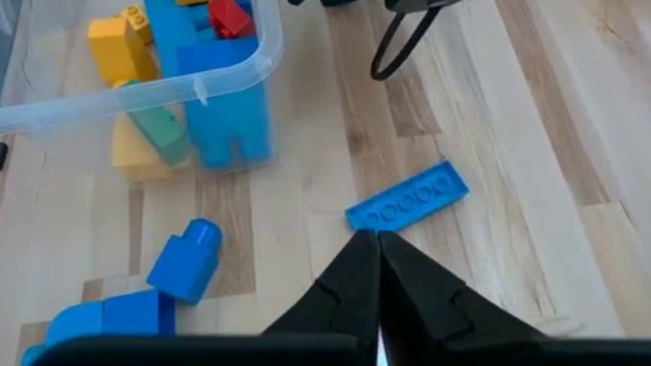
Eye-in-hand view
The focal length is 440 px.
If the small blue plastic building block near 433,190 tows the yellow block near 125,61 behind it, which way is the pair heading in the image, right or left?
Answer:
right
To nest the small blue plastic building block near 433,190 onto the yellow block near 125,61, which horizontal direction must the small blue plastic building block near 433,190 move as the camera sees it: left or right?
Answer:
left
Cropping away the lower part of the picture bit by bit, which of the yellow block near 125,61 or the small blue plastic building block near 433,190 is the last to remain?
Answer:
the yellow block
